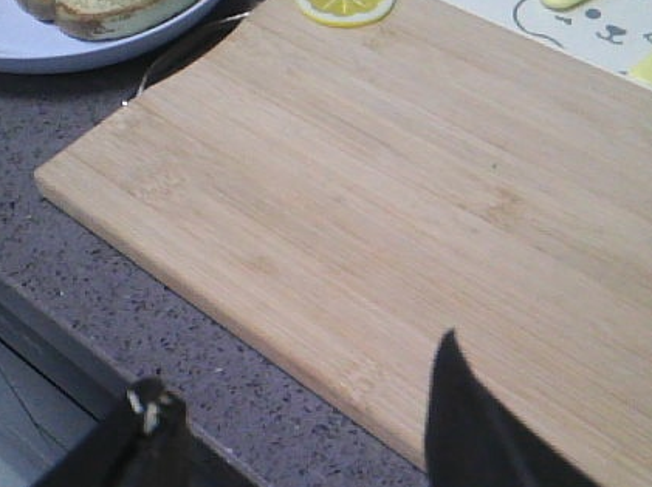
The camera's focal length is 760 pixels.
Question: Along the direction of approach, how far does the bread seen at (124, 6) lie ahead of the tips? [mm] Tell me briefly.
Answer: Roughly 350 mm.

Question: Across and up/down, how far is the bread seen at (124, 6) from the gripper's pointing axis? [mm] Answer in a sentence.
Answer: The gripper should go 97 mm to the left and 32 mm up.

